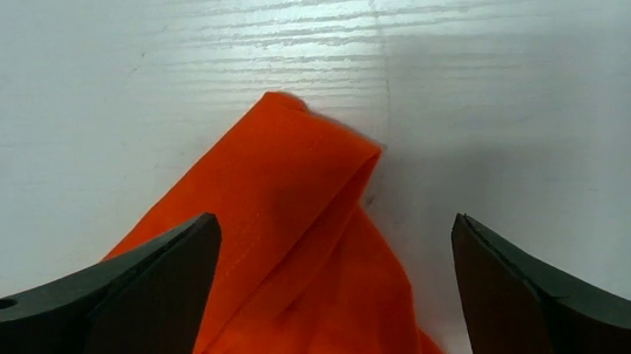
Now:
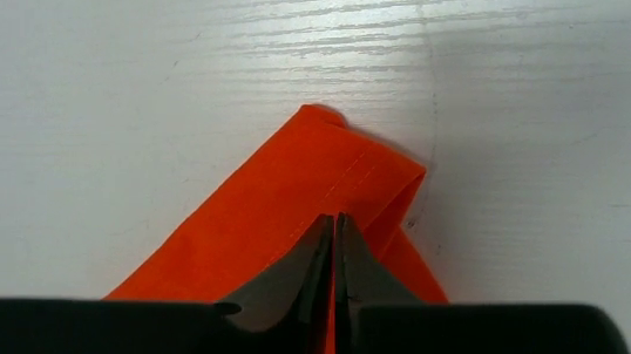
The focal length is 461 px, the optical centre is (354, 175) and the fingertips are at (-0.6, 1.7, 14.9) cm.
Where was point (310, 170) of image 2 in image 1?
[274, 153]
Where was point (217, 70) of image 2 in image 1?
[184, 61]
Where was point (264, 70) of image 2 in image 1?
[229, 61]
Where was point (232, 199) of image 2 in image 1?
[200, 183]
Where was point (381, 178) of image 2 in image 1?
[339, 159]
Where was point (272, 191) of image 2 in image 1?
[238, 174]
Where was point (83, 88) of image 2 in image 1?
[53, 80]
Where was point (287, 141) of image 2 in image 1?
[252, 126]
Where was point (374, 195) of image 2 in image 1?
[332, 174]
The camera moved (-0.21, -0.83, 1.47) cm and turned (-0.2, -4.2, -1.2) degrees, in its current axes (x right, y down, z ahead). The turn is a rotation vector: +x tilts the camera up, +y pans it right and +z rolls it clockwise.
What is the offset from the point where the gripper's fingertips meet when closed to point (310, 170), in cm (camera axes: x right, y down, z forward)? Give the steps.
Match in image 1: (274, 153)
Lens distortion: small
Corrected for the turn = (274, 153) rotated by (0.2, 4.2, 1.2) degrees = (309, 150)
Disparity in y = 150 - 170 = -20 px
Pixels from centre = 150 - 175 = -25 px
Depth = (focal length * move down - pixels from centre * move ahead) / disparity = (461 * (-0.83) - (-25) * 1.47) / (-20) = (-382.63 - (-36.75)) / (-20) = -345.88 / (-20) = 17.3 cm
Right of the camera = (x - centre x) * depth / focal length = (310 - 354) * 17.3 / 461 = -1.7 cm
Down from the camera = (y - centre y) * depth / focal length = (170 - 175) * 17.3 / 461 = -0.2 cm
From the fingertips = (right, down, depth) - fingertips = (-1.7, -0.2, 17.3) - (-0.6, 1.7, 14.9) = (-1.1, -1.9, 2.4) cm
Would the fingertips close on that exact spot? no
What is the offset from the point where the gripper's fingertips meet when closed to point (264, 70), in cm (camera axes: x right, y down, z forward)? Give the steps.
Match in image 1: (229, 61)
Lens distortion: small, but the shift is too small to rely on once the turn is undone
Depth ~ 17.6 cm
Right of the camera = (x - centre x) * depth / focal length = (264 - 354) * 17.6 / 461 = -3.4 cm
Down from the camera = (y - centre y) * depth / focal length = (70 - 175) * 17.6 / 461 = -4.0 cm
From the fingertips = (right, down, depth) - fingertips = (-3.4, -4.0, 17.6) - (-0.6, 1.7, 14.9) = (-2.8, -5.7, 2.7) cm
Would the fingertips close on that exact spot? no
